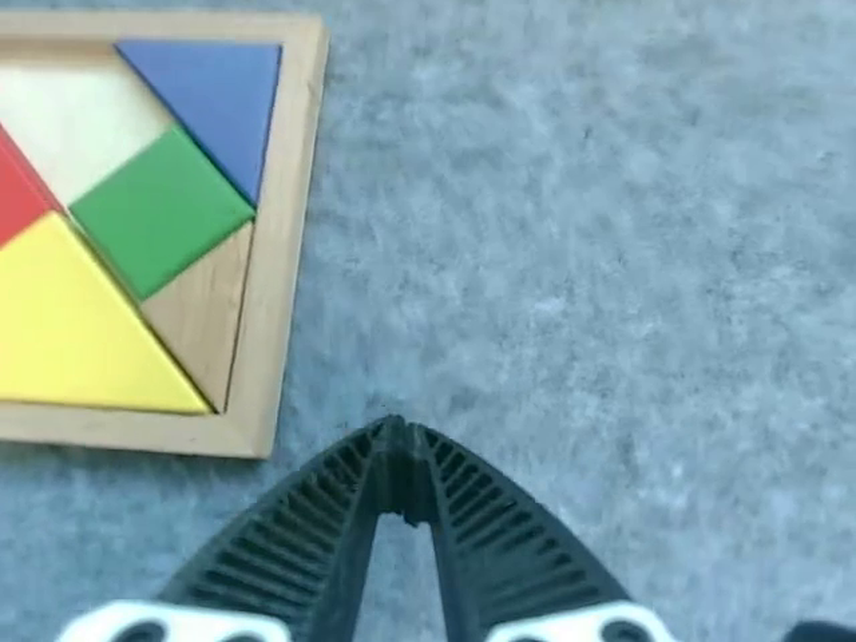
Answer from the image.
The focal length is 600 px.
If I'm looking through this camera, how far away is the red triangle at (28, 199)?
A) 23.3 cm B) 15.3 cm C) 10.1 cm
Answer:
B
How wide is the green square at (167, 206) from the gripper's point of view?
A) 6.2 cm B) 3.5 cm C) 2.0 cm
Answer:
B
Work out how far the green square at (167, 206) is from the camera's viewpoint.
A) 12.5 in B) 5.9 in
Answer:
B
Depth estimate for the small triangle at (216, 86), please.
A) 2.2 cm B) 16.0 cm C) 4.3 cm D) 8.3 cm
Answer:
B
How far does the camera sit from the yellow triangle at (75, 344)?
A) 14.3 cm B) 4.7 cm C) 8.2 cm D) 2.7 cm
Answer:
A
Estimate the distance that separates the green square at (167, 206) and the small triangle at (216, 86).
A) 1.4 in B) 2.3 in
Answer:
A
